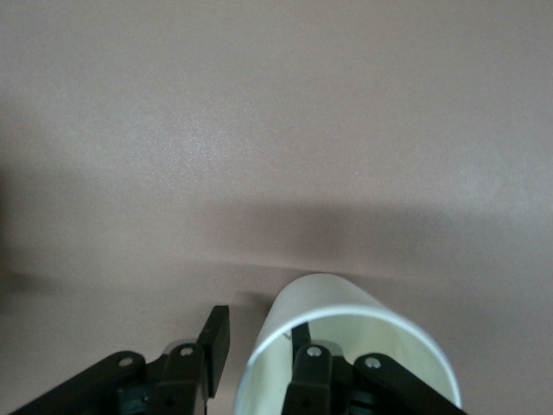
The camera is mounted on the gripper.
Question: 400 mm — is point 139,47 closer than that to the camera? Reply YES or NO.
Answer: YES

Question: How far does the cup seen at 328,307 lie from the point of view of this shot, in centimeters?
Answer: Approximately 11.5 cm.

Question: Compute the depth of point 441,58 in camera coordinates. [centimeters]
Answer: Roughly 18.5 cm from the viewpoint.

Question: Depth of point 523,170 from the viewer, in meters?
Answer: It's roughly 0.189 m from the lens.

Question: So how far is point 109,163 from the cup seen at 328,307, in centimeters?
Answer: Straight line: 14.9 cm.

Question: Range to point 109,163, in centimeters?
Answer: Maybe 19.0 cm.

